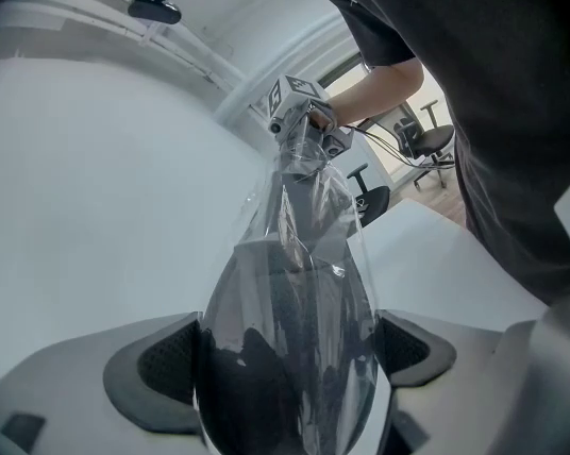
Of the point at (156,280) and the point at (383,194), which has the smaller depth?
The point at (156,280) is closer.
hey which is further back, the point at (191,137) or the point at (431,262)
That would be the point at (191,137).
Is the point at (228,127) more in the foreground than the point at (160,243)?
no
